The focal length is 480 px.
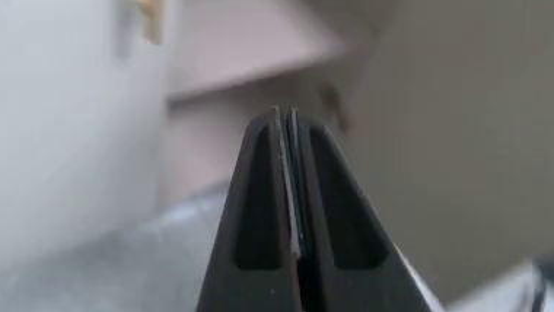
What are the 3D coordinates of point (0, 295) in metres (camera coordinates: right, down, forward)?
(-0.457, 0.231, 0.765)

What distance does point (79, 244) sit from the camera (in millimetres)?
769

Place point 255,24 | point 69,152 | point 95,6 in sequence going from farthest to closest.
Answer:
1. point 255,24
2. point 69,152
3. point 95,6

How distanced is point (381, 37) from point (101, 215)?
51.8 centimetres

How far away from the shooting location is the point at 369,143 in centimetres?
87.9

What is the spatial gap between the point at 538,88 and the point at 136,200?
1.950 feet

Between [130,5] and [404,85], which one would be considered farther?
[404,85]

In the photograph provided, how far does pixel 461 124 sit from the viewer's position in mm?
729

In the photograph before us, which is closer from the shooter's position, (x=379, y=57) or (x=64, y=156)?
(x=64, y=156)

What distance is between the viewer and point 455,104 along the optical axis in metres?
0.719

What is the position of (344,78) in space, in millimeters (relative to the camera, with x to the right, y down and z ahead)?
(119, -139, 855)

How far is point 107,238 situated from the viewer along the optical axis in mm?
874

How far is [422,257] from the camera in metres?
0.917

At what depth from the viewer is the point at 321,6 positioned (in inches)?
30.85

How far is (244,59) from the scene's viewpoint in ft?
2.202

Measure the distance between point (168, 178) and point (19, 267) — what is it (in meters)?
0.273

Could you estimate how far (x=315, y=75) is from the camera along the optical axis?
919 mm

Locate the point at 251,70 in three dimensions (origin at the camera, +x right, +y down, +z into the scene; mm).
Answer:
(-37, -119, 662)

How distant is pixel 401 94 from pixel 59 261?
25.65 inches

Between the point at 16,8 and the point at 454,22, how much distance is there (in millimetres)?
541

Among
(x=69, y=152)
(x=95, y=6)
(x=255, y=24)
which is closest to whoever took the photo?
(x=95, y=6)

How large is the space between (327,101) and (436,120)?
8.93 inches

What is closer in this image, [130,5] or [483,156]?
[130,5]
